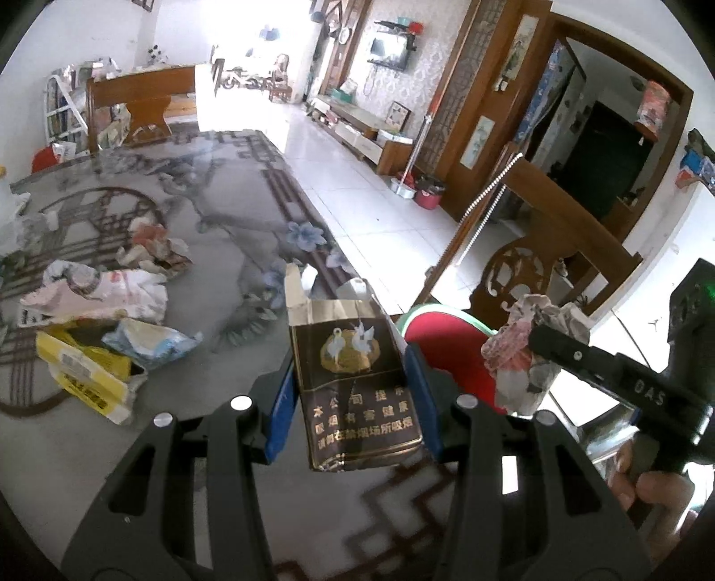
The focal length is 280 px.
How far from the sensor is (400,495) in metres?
0.177

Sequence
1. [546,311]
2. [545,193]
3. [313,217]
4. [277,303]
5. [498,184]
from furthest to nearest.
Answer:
1. [498,184]
2. [545,193]
3. [313,217]
4. [277,303]
5. [546,311]

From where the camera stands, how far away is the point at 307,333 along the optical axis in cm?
9.9

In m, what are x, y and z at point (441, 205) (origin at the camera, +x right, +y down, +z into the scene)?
(0.796, -0.691, 2.407)

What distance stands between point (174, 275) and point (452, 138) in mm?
2418

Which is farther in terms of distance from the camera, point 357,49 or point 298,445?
point 357,49

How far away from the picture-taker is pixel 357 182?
90.61 inches

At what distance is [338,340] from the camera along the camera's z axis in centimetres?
10.3

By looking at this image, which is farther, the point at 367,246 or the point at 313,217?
the point at 367,246

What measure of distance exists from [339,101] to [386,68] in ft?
2.806

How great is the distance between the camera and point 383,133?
2.420 meters

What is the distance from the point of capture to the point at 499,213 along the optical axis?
7.905ft

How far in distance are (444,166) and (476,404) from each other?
100.04 inches

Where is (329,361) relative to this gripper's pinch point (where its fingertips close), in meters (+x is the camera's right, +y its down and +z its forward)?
(-0.009, -0.005, -0.033)

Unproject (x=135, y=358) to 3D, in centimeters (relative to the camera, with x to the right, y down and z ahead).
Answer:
(-18.4, 6.6, 17.0)

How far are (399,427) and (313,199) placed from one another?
1.944 metres

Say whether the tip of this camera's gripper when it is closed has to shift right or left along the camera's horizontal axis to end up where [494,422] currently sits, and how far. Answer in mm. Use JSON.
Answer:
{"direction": "right", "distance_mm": 41}

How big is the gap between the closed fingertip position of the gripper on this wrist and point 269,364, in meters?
0.139

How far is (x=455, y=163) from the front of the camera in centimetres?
219.1

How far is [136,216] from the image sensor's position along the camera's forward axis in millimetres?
310

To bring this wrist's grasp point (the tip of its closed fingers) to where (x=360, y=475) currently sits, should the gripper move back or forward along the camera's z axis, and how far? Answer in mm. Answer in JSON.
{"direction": "forward", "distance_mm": 54}

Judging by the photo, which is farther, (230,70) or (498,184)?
(230,70)

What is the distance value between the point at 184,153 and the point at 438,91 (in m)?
2.363

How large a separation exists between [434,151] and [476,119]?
20.42 inches

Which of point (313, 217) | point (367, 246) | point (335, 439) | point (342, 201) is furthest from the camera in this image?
point (342, 201)

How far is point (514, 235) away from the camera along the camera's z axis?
253.1 centimetres

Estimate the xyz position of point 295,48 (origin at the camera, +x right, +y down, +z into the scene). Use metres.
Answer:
(-1.054, -4.088, 3.484)
